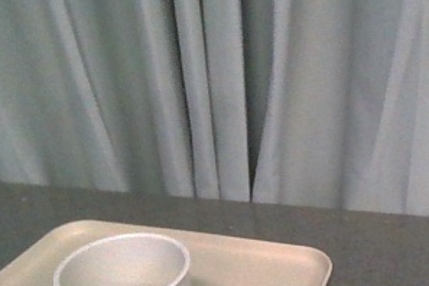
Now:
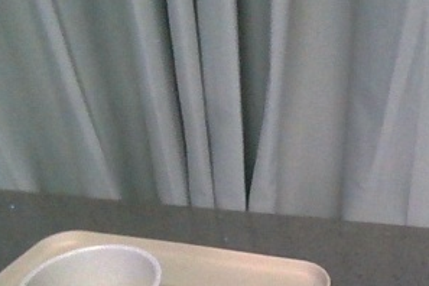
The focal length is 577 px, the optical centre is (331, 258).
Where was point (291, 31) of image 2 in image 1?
[293, 26]
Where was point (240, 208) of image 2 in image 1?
[244, 199]
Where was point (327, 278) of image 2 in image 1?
[329, 262]
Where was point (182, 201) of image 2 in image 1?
[188, 192]
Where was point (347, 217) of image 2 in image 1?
[347, 206]
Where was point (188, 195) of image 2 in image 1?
[194, 187]
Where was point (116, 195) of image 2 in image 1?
[123, 187]
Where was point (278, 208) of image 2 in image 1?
[280, 198]
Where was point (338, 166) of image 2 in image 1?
[339, 158]
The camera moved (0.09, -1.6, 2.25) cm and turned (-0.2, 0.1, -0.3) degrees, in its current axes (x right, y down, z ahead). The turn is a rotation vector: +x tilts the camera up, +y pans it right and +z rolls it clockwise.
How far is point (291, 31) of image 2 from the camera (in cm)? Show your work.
Match in image 1: (293, 26)
Lens distortion: small
Without the rotation = (293, 26) rotated by (0.2, -0.1, 0.3) degrees = (293, 23)
Shift in y = 23 - 31 = -8 px, too small to triangulate
Depth ≈ 53.2 cm
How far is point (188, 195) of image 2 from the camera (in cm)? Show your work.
Match in image 1: (194, 187)
Lens distortion: small
Without the rotation = (194, 187) rotated by (0.2, -0.1, 0.3) degrees = (193, 184)
Shift in y = 184 - 195 = -11 px
Pixels from centre = 184 - 258 = -74 px
Depth = (focal length * move down - pixels from centre * move ahead) / shift = (577 * (-1.6) - (-74) * 2.25) / (-11) = (-923.2 - (-166.5)) / (-11) = -756.7 / (-11) = 68.8 cm
